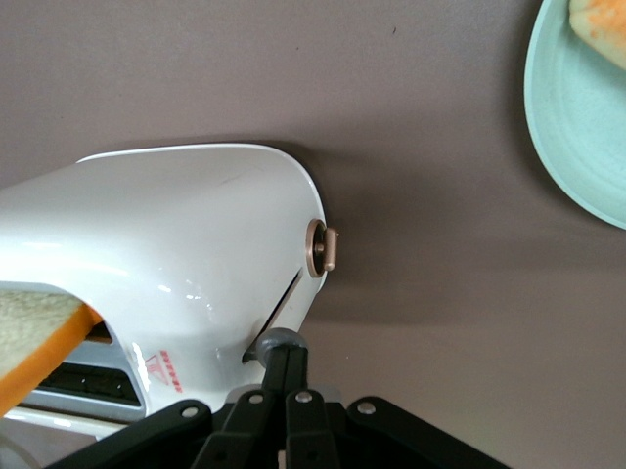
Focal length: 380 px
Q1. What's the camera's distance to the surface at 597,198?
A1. Around 0.218 m.

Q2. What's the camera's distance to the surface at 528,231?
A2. Around 0.254 m.

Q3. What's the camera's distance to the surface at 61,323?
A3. Around 0.173 m.

